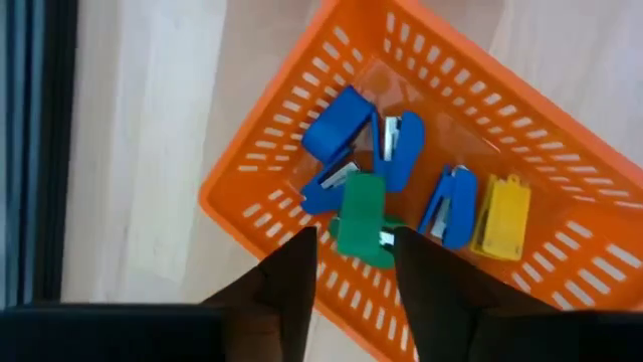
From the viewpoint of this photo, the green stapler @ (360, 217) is 14.3 centimeters away.
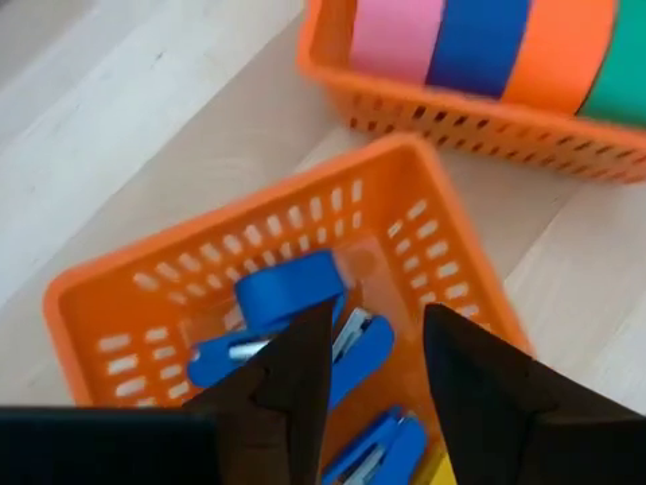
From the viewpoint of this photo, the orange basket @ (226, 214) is 12.0 centimeters away.
